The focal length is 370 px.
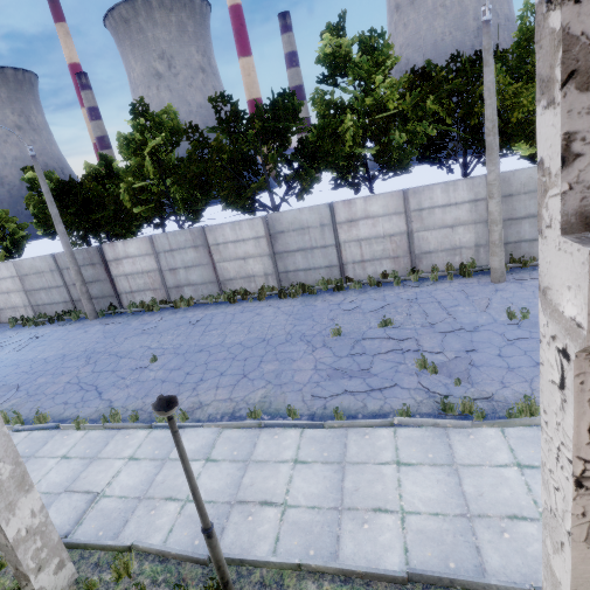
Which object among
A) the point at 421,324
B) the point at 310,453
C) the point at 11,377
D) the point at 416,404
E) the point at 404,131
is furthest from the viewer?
the point at 404,131

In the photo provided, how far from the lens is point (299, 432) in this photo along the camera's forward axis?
860cm

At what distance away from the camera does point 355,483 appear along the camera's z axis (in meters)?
7.12

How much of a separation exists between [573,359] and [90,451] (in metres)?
10.2

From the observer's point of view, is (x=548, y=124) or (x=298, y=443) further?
(x=298, y=443)

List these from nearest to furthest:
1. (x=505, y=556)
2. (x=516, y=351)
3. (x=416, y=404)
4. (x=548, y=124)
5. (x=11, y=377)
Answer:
(x=548, y=124) < (x=505, y=556) < (x=416, y=404) < (x=516, y=351) < (x=11, y=377)

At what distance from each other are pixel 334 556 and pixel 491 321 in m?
8.38

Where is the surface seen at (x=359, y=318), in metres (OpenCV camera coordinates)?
(2.22, 0.78, 13.43)

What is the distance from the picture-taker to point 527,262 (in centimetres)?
1493

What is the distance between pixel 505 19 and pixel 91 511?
89.0m

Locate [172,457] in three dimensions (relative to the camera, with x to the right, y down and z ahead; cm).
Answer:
(-281, 365, 855)

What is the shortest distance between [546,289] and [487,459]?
5.20m

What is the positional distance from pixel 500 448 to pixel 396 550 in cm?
286

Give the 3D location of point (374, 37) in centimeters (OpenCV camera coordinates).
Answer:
(363, -1192, 1687)

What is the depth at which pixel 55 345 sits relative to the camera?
16.9m

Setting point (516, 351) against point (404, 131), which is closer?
point (516, 351)

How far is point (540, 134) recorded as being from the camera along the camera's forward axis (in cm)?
278

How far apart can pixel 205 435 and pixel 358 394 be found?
3843 mm

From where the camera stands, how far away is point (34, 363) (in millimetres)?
15237

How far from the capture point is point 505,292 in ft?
43.7

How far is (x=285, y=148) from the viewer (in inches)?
705

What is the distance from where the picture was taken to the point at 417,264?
16296mm

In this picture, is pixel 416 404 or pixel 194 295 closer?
pixel 416 404
